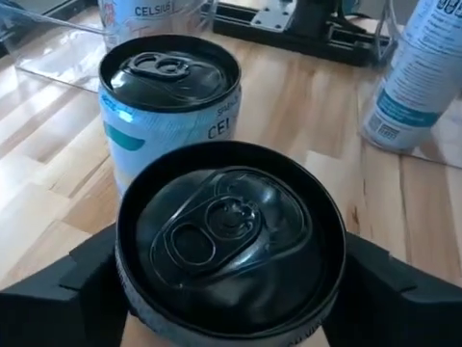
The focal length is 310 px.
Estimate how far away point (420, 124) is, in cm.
29.0
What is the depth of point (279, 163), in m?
0.089
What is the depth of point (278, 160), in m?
0.089
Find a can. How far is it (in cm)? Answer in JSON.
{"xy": [169, 91], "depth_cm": 11.0}
